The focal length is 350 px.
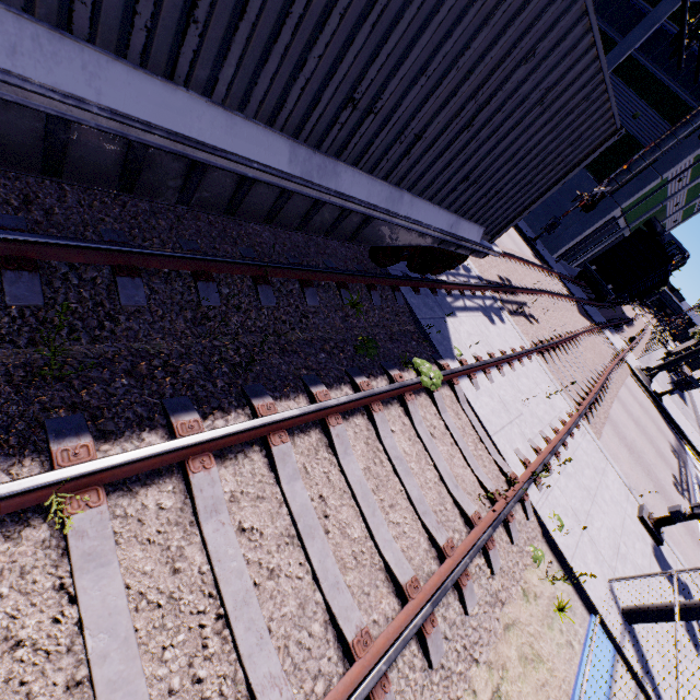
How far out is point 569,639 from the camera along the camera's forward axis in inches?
184

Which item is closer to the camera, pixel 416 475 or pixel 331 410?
pixel 331 410

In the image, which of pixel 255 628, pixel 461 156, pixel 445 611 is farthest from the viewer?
pixel 461 156

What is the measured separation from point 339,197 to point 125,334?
2.56 m

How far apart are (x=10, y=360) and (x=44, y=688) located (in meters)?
2.06

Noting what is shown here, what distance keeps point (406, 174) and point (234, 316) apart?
275 centimetres

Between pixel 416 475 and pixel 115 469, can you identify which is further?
pixel 416 475

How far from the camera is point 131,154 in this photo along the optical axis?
2607mm

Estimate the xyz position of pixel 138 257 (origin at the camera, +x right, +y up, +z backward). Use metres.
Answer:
(-2.09, 0.91, -3.46)

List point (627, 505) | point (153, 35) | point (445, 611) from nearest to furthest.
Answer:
point (153, 35) < point (445, 611) < point (627, 505)

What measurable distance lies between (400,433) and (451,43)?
4.17 meters

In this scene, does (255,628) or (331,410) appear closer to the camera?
(255,628)

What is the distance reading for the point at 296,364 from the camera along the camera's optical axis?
4.23 m

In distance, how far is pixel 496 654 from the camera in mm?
3816

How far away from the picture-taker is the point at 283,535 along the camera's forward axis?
302 cm

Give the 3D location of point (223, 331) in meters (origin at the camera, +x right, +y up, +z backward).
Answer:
(-1.31, 0.19, -3.62)

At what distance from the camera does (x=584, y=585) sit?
17.5ft

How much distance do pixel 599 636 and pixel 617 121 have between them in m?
7.80

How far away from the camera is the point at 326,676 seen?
2631 millimetres

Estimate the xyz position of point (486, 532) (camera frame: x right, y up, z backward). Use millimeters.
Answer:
(1646, -2201, -4230)

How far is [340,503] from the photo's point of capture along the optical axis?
11.6 ft

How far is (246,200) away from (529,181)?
4985mm

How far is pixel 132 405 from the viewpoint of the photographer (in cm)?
283
